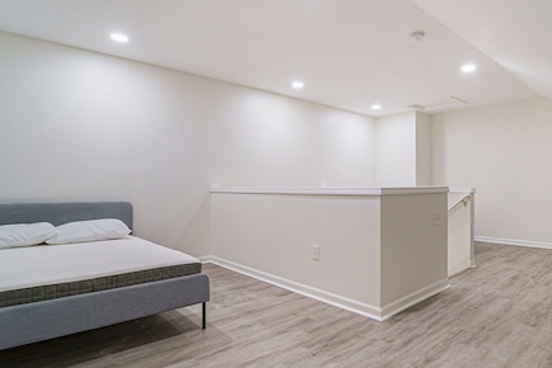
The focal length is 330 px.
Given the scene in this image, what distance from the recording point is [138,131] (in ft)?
14.3

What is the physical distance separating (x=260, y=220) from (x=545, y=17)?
3080mm

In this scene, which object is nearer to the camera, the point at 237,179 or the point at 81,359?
the point at 81,359

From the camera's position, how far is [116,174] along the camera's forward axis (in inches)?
166

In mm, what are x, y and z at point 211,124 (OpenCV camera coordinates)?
(-862, -835, 4896)

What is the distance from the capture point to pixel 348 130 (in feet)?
21.7

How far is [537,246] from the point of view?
5.00 meters

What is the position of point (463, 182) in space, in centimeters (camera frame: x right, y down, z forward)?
(375, -4, 611)

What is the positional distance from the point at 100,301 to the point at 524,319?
3.01 metres

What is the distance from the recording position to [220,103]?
498 centimetres

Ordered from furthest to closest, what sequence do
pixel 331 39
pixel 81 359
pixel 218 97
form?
1. pixel 218 97
2. pixel 331 39
3. pixel 81 359

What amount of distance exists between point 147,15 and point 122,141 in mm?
1624

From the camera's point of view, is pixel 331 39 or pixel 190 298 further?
pixel 331 39

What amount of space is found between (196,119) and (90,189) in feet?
4.98

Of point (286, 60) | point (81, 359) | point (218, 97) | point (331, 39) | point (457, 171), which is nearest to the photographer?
point (81, 359)

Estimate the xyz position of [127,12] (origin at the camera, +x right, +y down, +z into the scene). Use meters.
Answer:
(-1.24, -1.48, 3.11)

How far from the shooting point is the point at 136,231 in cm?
437

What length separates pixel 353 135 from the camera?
671 centimetres

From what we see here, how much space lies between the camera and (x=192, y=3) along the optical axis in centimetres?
286

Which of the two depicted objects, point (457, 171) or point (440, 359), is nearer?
point (440, 359)

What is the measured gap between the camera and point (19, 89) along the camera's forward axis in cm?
376

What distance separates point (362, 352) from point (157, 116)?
3704 mm

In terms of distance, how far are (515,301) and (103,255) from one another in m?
3.47
